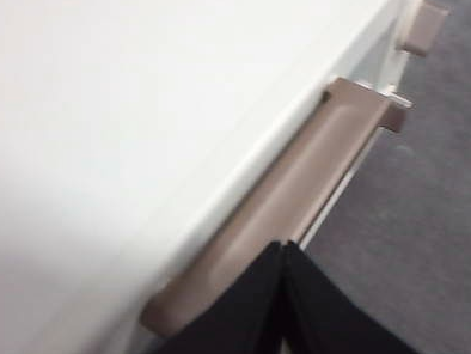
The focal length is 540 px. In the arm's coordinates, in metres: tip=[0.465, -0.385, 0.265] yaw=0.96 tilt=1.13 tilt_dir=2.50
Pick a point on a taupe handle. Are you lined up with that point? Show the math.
Taupe handle: at (289, 196)
Spot straight below the gripper: (279, 345)
Error right in the picture ≈ 0.005 m
Error up in the picture ≈ 0.058 m
Picture right, in the arm's axes = (cos(yaw), sin(yaw)) = (cos(0.96), sin(0.96)) = (0.574, 0.819)
Picture up, in the arm's axes = (-sin(yaw), cos(yaw)) = (-0.819, 0.574)
Move = error right × picture right + error up × picture up = 0.005 × (0.574, 0.819) + 0.058 × (-0.819, 0.574) = (-0.045, 0.037) m
Target = tip + move = (0.465, -0.385) + (-0.045, 0.037) = (0.420, -0.348) m
Length of the move = √((-0.045)² + 0.037²) = 0.058 m
Lined up (within 0.02 m)? 0.058 ≥ 0.02, so no
